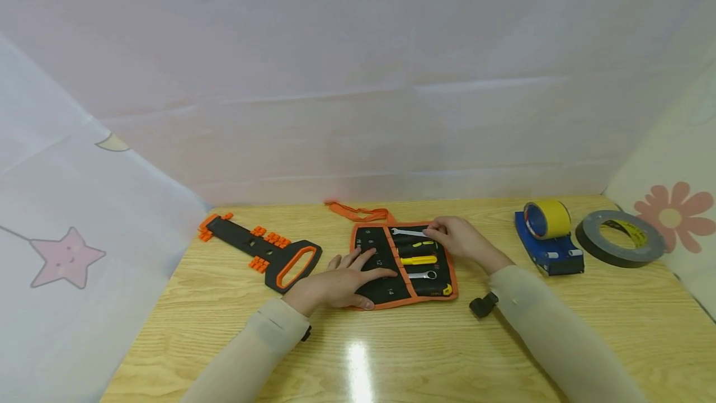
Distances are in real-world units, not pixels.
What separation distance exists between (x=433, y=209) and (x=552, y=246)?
0.25 meters

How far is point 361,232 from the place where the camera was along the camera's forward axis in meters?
0.59

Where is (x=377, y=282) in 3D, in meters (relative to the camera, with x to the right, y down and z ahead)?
(0.023, 0.177, 0.520)

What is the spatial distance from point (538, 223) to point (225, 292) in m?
0.65

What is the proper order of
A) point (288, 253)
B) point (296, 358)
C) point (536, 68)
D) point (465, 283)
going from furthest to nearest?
point (288, 253) > point (465, 283) > point (296, 358) > point (536, 68)

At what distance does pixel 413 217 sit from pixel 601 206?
1.391 ft

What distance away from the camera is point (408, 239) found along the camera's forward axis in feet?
1.87

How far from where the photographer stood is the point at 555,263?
18.83 inches

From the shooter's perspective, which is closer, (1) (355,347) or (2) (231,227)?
(1) (355,347)

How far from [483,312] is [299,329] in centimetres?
29.9

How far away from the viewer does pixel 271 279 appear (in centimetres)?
53.0

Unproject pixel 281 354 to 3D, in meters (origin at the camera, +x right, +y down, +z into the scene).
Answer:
(-0.116, 0.232, 0.363)

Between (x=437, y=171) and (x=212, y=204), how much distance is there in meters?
0.54

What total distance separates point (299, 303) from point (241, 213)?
1.245 ft

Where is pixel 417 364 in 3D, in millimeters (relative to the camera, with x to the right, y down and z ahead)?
(80, 286, 420)

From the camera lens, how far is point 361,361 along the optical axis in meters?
0.43

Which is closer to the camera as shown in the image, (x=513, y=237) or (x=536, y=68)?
(x=536, y=68)

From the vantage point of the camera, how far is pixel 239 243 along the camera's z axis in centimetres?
59.6

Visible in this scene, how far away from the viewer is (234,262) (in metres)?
0.57

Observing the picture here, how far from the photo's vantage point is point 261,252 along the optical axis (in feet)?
1.89

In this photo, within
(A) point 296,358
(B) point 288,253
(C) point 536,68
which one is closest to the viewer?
(C) point 536,68

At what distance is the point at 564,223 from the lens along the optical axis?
0.50m

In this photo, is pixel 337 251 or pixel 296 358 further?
pixel 337 251
